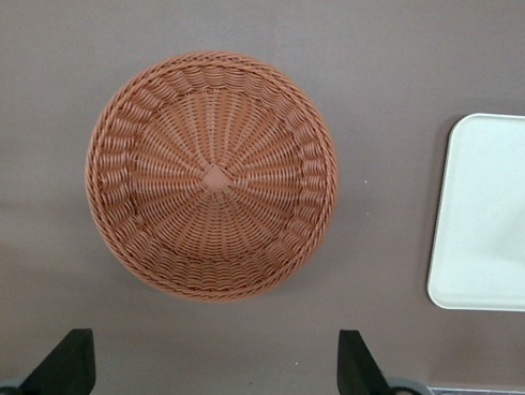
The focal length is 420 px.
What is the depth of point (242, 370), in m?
0.592
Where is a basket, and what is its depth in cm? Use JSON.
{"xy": [212, 167], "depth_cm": 52.2}
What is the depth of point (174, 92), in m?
0.499
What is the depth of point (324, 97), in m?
0.521
